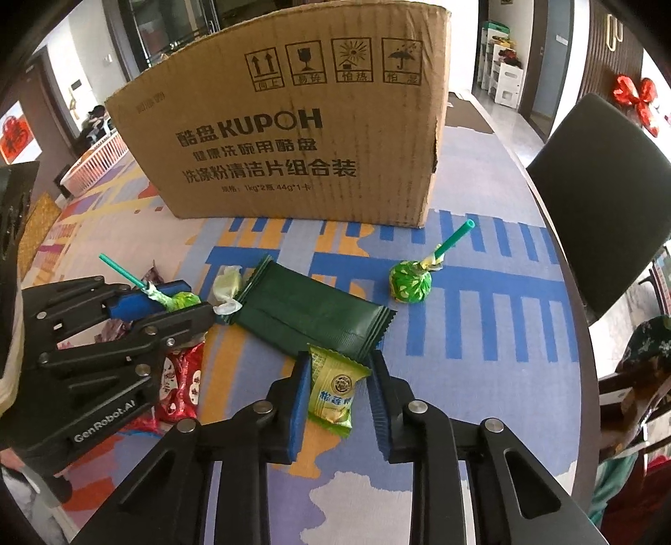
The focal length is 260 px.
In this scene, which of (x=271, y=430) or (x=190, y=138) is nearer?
(x=271, y=430)

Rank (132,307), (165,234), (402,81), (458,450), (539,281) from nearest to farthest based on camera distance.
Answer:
(458,450) < (402,81) < (132,307) < (539,281) < (165,234)

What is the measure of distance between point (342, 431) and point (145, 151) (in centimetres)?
23.5

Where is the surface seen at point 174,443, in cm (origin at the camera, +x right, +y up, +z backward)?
(-4.6, -4.3, -5.2)

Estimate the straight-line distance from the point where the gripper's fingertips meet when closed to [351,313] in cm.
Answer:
2.7

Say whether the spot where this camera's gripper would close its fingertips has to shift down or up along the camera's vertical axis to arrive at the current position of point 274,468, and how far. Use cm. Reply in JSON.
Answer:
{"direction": "down", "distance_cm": 5.9}

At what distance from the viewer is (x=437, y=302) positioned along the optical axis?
0.15 meters

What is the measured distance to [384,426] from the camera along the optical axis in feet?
0.24

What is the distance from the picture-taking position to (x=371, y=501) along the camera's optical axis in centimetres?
9.7

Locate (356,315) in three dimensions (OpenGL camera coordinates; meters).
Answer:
(0.009, -0.015, -0.141)

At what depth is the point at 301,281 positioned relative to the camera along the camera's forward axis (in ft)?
0.51

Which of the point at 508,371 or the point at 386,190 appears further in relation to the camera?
the point at 386,190

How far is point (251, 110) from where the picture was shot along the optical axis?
110 millimetres

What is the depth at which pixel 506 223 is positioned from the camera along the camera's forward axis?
0.580 feet

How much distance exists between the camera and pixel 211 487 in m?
0.10

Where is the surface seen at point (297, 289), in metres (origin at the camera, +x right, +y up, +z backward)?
(-0.025, 0.000, -0.152)

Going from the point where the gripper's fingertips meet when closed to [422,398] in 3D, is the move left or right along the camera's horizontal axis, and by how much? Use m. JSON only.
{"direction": "right", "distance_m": 0.042}

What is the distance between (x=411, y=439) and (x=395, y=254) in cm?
12.7

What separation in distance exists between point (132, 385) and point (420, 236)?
18.9 cm

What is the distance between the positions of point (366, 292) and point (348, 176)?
0.07 meters

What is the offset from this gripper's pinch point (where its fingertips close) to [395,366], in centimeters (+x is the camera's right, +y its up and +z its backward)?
(2.9, -0.6, -0.5)

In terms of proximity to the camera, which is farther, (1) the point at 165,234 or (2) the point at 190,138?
(1) the point at 165,234

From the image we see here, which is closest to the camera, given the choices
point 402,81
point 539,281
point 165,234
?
point 402,81

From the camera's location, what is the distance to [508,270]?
0.15 meters

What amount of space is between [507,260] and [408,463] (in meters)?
0.15

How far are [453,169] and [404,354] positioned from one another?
190 mm

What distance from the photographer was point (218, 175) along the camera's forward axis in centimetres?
16.0
